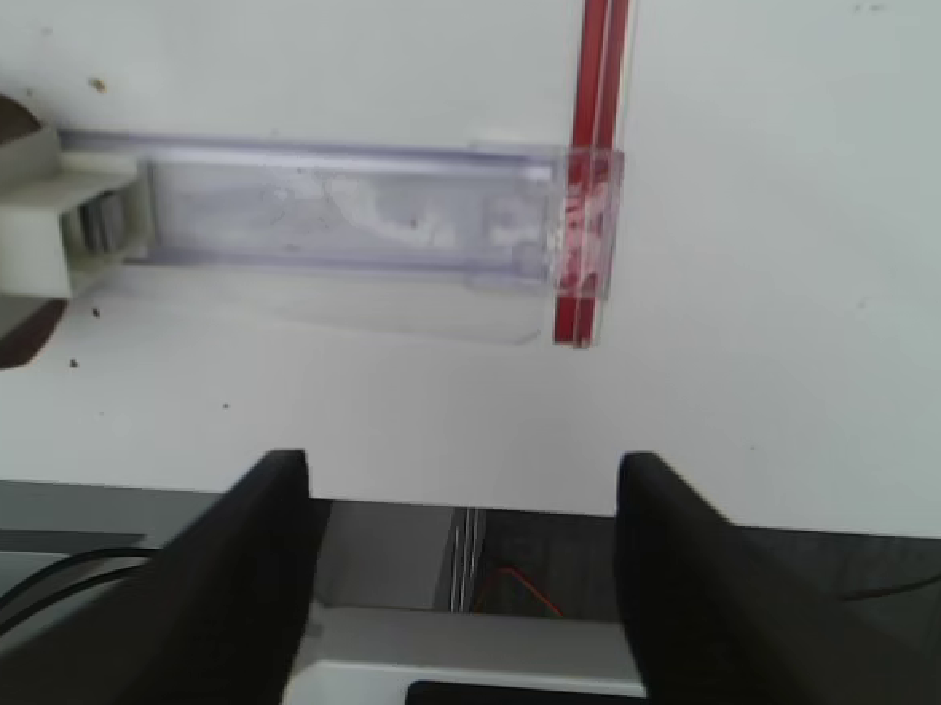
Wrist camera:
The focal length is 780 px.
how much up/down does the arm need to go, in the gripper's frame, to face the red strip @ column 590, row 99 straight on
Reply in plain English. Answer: In the gripper frame, the vertical correction needed to align with the red strip @ column 590, row 99 is 5.0 cm up.
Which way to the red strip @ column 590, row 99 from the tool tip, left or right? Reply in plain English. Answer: With the gripper as reference, the red strip @ column 590, row 99 sits to the right.
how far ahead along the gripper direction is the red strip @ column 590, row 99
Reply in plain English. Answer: In the pointing direction, the distance still to close between the jaws and the red strip @ column 590, row 99 is 9.1 cm.
